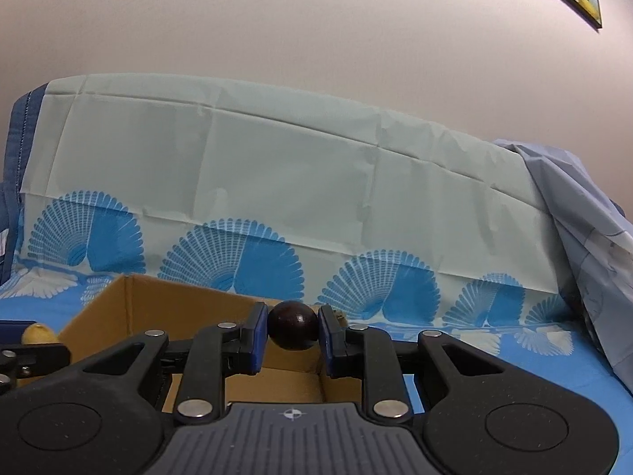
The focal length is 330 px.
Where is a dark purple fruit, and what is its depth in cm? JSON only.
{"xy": [293, 324], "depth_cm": 13.0}
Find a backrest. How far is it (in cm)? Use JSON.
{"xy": [409, 223], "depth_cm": 64.3}
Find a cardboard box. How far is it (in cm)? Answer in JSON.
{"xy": [137, 303], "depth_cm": 39.0}
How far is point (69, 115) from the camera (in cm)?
53.4
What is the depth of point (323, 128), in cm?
61.2
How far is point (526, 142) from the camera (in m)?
0.81
